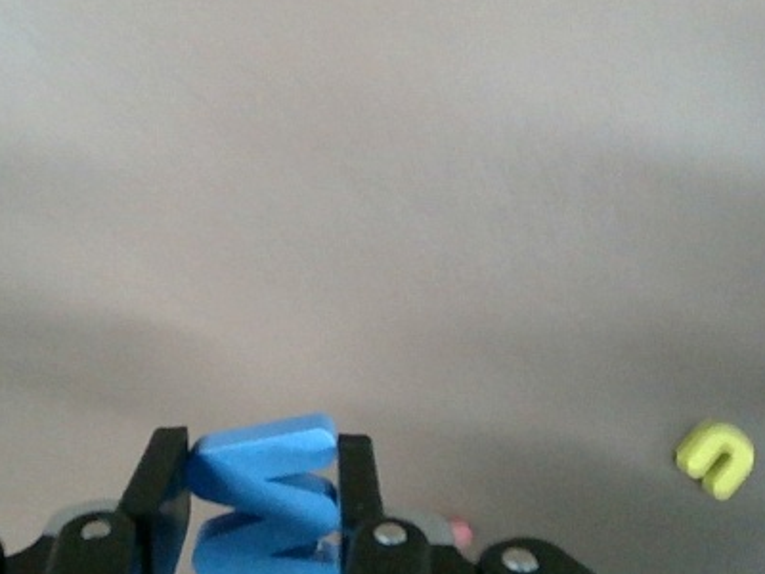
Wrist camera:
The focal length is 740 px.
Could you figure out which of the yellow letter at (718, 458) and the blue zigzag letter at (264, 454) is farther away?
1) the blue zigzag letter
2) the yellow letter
2
